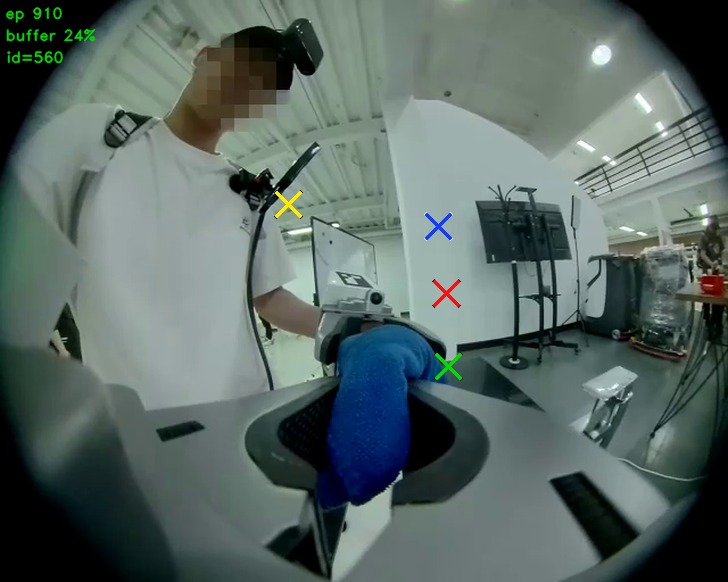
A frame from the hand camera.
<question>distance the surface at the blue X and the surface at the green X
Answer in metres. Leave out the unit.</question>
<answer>0.76</answer>
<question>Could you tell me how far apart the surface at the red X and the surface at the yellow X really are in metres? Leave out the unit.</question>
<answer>3.39</answer>
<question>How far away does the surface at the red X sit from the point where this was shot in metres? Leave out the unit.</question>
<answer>0.93</answer>
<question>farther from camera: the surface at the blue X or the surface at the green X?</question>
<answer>surface at the blue X</answer>
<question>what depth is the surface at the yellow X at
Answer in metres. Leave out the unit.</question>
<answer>2.99</answer>
